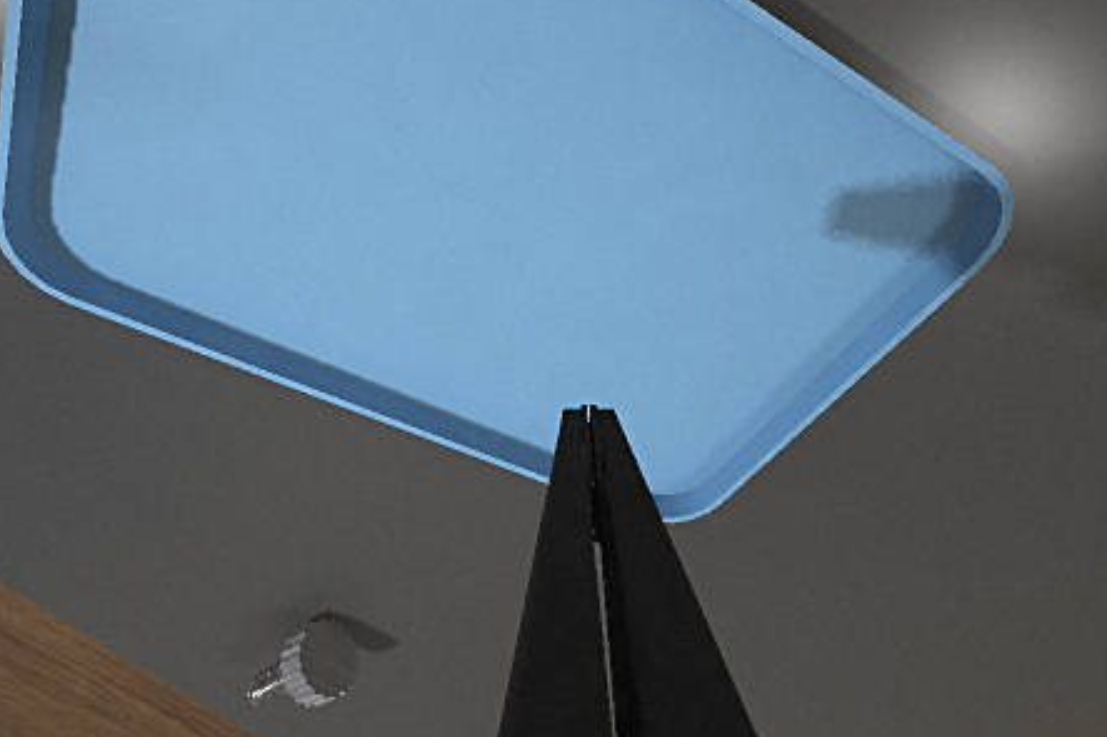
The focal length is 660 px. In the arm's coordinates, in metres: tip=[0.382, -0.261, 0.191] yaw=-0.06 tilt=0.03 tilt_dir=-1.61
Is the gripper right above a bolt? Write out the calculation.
Bolt: pixel (311, 665)
Where the gripper would land: (566, 197)
Error right in the image ≈ -0.118 m
Error up in the image ≈ -0.240 m
Image right, in the arm's axes = (cos(yaw), sin(yaw)) = (cos(-0.06), sin(-0.06)) = (0.998, -0.060)
Image up, in the arm's axes = (-sin(yaw), cos(yaw)) = (0.060, 0.998)
Move = error right × image right + error up × image up = -0.118 × (0.998, -0.060) + (-0.240) × (0.060, 0.998) = (-0.132, -0.232) m
Goal = tip + move = (0.382, -0.261) + (-0.132, -0.232) = (0.250, -0.493) m
Length of the move = √((-0.132)² + (-0.232)²) = 0.267 m
Lined up (within 0.02 m)? 0.267 ≥ 0.02, so no
